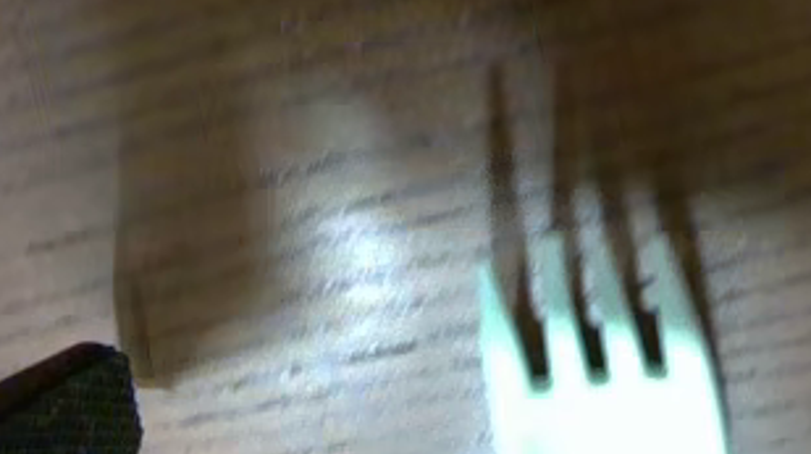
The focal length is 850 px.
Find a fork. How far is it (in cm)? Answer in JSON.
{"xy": [612, 434], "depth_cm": 10.1}
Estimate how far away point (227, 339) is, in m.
0.099
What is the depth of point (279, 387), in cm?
10.1
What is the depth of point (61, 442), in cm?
8.5
